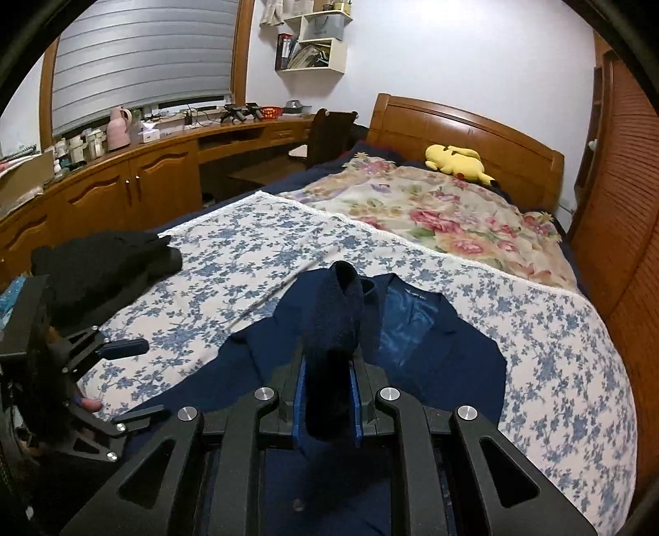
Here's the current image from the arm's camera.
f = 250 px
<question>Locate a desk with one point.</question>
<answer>(144, 173)</answer>
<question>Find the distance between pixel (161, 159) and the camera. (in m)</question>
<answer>Approximately 0.97 m.</answer>
